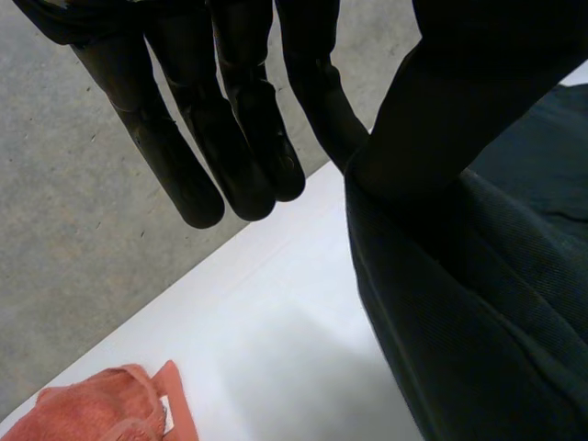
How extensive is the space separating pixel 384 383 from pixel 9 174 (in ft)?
1.778

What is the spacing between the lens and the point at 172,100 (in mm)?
563

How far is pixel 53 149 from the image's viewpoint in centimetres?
50.8

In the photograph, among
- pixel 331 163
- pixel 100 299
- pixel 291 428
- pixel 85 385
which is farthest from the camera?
pixel 331 163

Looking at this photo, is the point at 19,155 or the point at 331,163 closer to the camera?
the point at 19,155

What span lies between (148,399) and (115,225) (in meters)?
0.304

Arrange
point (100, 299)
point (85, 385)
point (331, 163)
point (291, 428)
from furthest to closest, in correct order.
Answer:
point (331, 163), point (100, 299), point (85, 385), point (291, 428)

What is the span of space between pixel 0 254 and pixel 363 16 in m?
0.748

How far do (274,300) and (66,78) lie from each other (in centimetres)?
42.5

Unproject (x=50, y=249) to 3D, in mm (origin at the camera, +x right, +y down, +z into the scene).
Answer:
(-360, 38, 528)

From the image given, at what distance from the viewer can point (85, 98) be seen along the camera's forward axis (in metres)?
0.515

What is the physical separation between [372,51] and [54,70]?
568 millimetres

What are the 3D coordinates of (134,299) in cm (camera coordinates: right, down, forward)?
(-26.3, 12.4, 58.8)

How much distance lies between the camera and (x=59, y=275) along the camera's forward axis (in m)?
0.539

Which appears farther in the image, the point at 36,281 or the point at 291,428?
the point at 36,281

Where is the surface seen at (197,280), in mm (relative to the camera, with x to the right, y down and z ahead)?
(-150, 88, 558)

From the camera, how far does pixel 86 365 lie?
1.739 ft

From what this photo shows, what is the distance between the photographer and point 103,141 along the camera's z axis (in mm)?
534

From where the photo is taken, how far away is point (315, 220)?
52.7 cm

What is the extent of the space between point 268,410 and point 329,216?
0.287 meters

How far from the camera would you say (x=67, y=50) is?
19.51 inches

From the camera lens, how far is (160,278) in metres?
0.601

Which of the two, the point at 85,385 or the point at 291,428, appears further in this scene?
the point at 85,385
